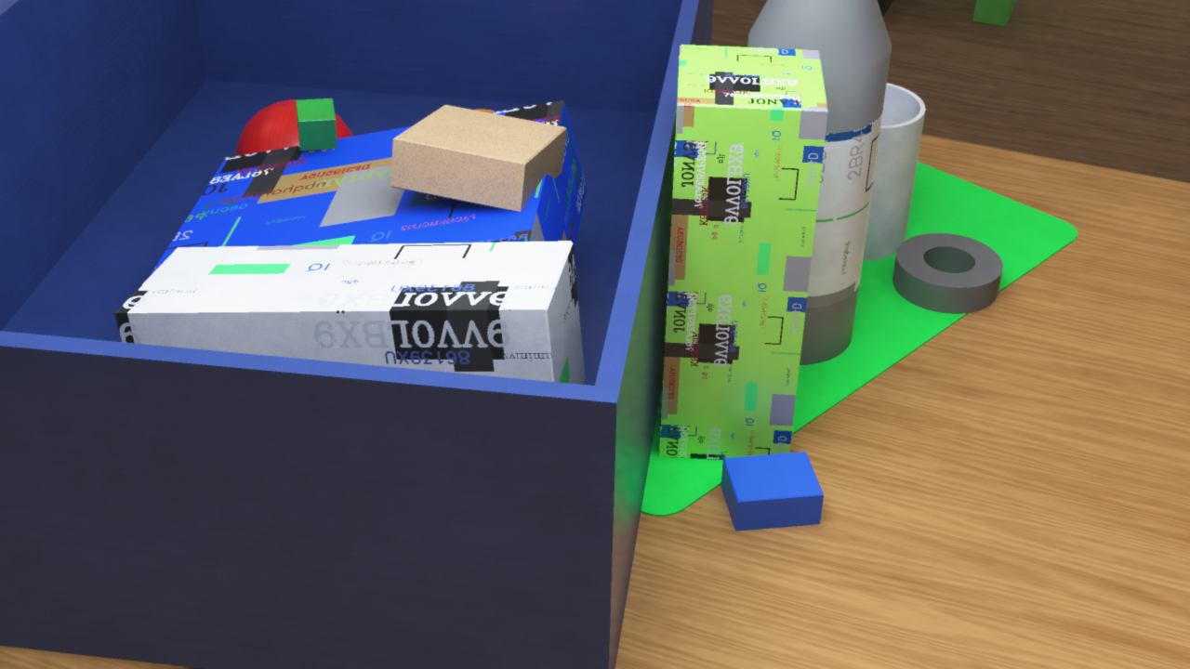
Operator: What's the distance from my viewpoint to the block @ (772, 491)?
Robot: 76.1 cm.
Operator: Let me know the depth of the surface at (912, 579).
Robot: 73.9 cm.
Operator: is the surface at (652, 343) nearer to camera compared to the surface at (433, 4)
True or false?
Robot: True.
